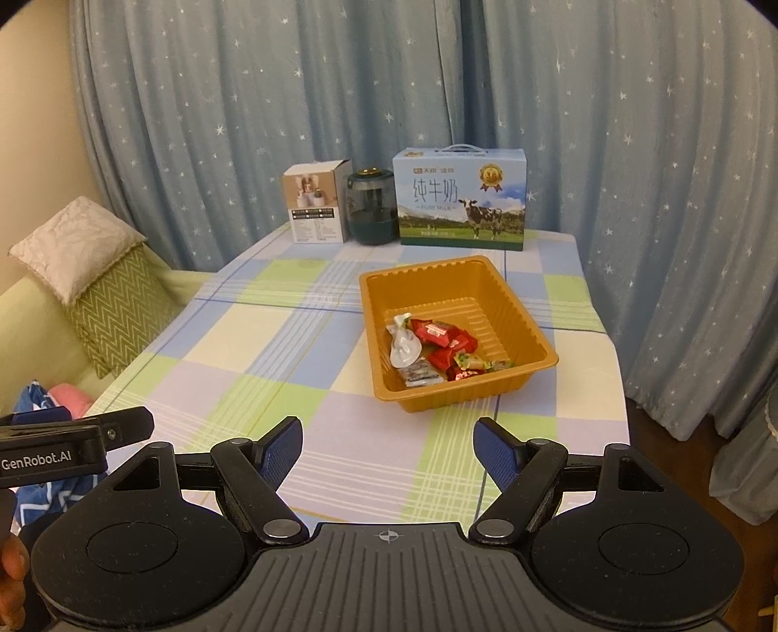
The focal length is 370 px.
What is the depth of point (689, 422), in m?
0.989
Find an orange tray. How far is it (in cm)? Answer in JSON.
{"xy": [466, 292], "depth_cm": 60.6}
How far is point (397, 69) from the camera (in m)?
0.780
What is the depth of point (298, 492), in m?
0.367
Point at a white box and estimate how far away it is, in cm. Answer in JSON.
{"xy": [314, 187], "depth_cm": 77.7}
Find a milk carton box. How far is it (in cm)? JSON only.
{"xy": [463, 196], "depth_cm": 70.1}
